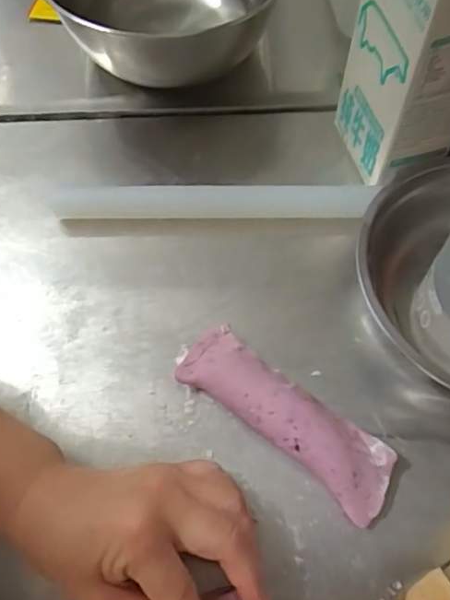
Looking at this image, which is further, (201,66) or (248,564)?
(201,66)

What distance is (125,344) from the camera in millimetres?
399

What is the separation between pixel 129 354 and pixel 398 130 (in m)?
0.248

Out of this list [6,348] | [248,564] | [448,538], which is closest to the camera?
[248,564]

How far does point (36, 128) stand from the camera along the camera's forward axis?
501 millimetres

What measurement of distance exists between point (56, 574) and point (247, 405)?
138 millimetres

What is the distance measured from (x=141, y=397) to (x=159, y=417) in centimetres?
1.8

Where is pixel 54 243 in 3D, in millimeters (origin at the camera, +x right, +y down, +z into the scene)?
(-135, -45, 438)

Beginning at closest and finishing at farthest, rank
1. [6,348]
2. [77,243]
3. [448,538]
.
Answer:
[448,538]
[6,348]
[77,243]

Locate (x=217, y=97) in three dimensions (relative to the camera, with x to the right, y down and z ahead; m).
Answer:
(-0.007, -0.185, 0.488)

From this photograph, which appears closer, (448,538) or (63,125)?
(448,538)

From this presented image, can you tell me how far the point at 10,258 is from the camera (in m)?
0.430

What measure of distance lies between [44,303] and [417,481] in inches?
11.42

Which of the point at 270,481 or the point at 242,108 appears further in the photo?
the point at 242,108

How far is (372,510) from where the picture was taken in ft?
1.100

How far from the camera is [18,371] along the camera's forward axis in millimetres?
389

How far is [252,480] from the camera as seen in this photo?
0.355 m

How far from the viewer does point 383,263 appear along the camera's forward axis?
1.320 feet

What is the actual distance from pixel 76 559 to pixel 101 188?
0.878ft

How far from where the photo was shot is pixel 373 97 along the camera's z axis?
39.0 centimetres

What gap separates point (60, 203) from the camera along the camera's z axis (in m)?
0.442

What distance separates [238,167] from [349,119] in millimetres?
104

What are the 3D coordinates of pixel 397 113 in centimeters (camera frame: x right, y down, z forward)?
(11.9, -12.9, 36.7)
